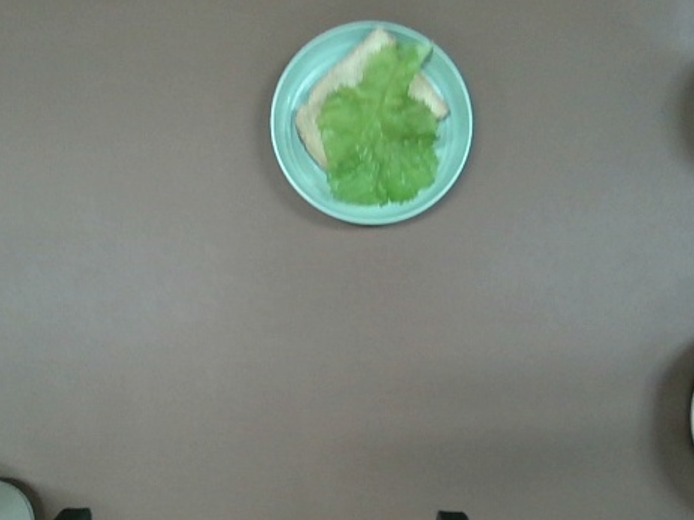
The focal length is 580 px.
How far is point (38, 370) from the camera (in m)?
0.585
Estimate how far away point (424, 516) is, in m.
0.584
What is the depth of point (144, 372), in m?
0.586
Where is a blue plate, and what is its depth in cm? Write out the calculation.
Pixel: (327, 50)
Edge pixels: (370, 21), (370, 224)
Apparent span = 224 - 21 = 203 px
Physical span: about 20.2 cm
Distance from the camera = focal length * physical span / apparent span = 580 * 20.2 / 203 = 57.7 cm
